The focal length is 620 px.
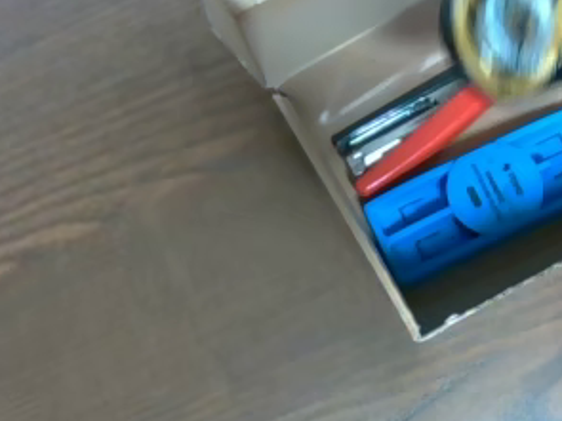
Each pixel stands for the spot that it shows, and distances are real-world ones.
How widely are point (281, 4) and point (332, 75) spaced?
0.306 feet

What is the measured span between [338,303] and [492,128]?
0.143 metres

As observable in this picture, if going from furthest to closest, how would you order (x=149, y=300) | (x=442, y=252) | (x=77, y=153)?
(x=77, y=153), (x=149, y=300), (x=442, y=252)

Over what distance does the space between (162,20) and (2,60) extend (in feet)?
0.379

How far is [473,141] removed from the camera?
36.9 cm

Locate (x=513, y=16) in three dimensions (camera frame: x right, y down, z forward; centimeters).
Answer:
(6.9, -5.8, 18.0)

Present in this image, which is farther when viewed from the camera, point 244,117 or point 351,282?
point 244,117

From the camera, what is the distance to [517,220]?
0.328 meters

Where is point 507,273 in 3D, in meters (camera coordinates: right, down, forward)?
(0.132, 0.037, 0.346)

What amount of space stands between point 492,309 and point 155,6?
300mm

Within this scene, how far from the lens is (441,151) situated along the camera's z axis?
1.220ft

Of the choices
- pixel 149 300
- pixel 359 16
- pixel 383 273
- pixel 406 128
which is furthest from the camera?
pixel 149 300

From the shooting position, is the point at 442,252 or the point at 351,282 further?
the point at 351,282

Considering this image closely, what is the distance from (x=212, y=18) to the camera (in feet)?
1.289

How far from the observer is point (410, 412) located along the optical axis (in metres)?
0.345

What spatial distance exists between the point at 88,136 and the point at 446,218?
243 millimetres

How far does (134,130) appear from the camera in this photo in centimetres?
42.8

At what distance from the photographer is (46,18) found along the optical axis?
46.4cm

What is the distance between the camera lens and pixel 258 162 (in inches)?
15.83

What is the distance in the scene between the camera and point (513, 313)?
343 millimetres

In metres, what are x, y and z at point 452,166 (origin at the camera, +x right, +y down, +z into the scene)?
(0.097, -0.025, 0.341)

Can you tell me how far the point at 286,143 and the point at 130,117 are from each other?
107mm

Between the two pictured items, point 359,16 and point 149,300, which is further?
point 149,300
